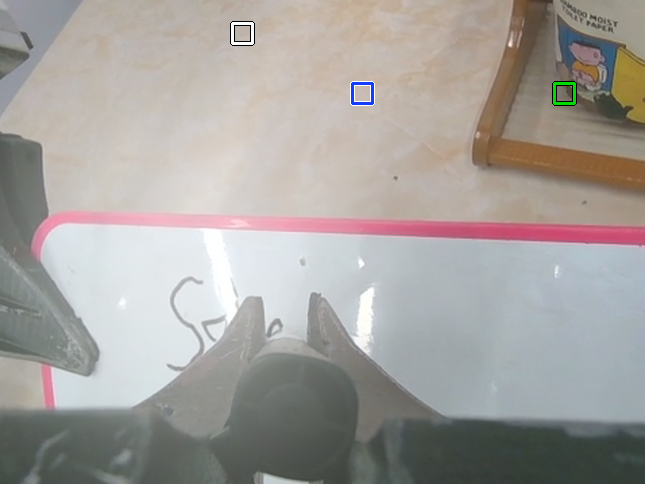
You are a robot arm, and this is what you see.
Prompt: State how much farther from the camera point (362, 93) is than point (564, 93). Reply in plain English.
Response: It's 2.9 inches deeper.

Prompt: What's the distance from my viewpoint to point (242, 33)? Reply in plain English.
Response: It's about 23.4 inches away.

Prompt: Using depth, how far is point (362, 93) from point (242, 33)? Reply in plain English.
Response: Roughly 7.5 inches.

